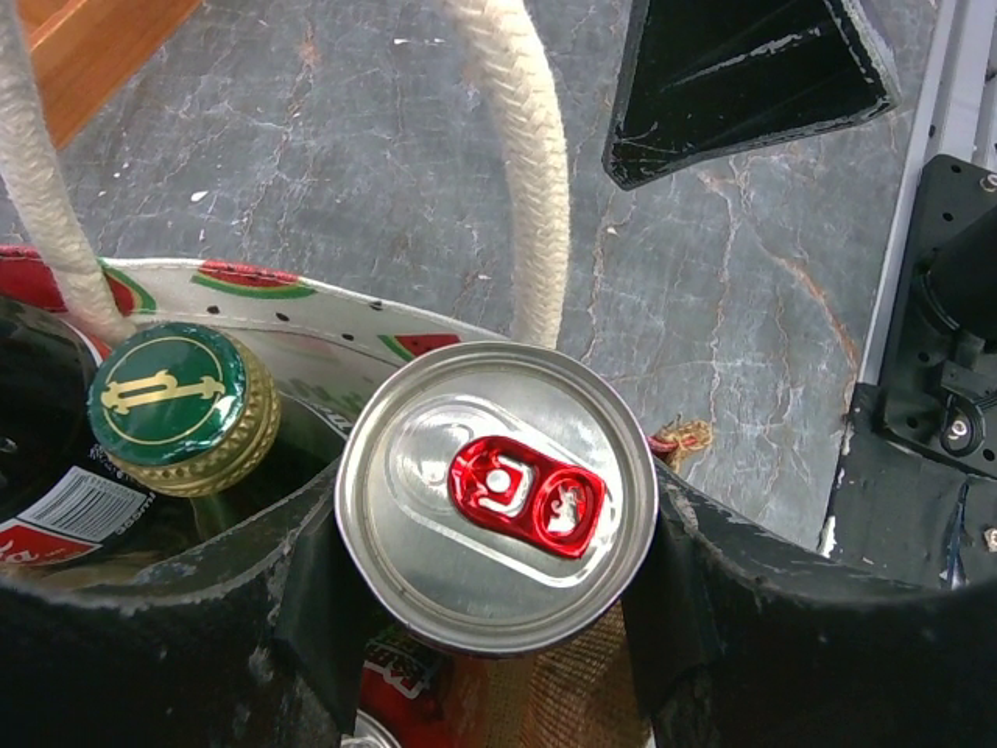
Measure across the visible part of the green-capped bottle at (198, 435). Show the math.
True size ≈ 2.7 cm
Opposite edges: (154, 490), (260, 361)
Size in pixels = √((260 - 154)² + (490 - 361)²) = 167 px
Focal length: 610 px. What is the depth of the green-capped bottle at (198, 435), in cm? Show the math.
Depth = focal length × true size / size in pixels = 610 × 2.7 / 167 = 9.9 cm
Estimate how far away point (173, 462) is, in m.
0.09
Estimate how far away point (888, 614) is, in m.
0.04
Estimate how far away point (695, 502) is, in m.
0.10
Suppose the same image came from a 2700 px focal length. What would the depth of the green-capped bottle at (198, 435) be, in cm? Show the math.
Depth = focal length × true size / size in pixels = 2700 × 2.7 / 167 = 43.7 cm
